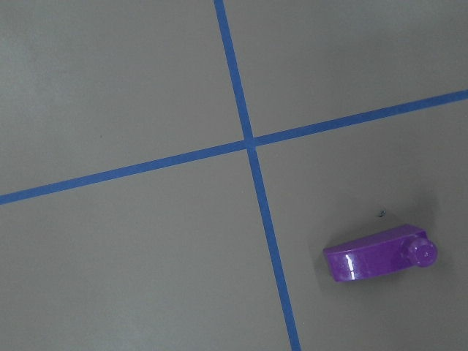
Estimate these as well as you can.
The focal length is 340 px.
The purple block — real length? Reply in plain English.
The length of the purple block is about 10.1 cm.

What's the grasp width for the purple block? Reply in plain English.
For the purple block, the width is 4.4 cm.

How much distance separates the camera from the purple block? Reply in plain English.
In camera coordinates, the purple block has a depth of 33.8 cm.

